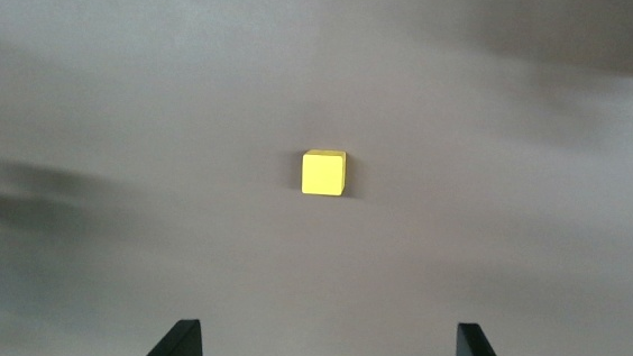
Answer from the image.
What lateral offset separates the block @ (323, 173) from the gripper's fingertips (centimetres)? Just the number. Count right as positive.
-3.3
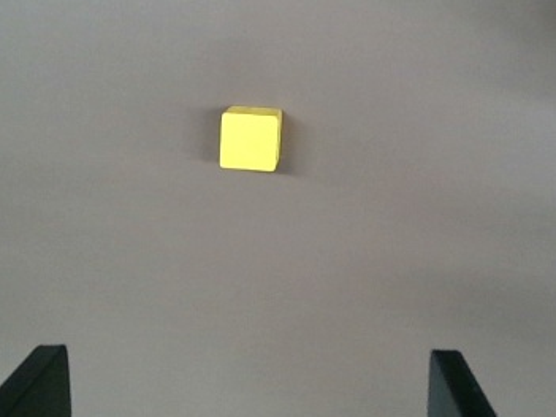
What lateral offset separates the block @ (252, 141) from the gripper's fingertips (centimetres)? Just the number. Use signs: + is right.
-2.3
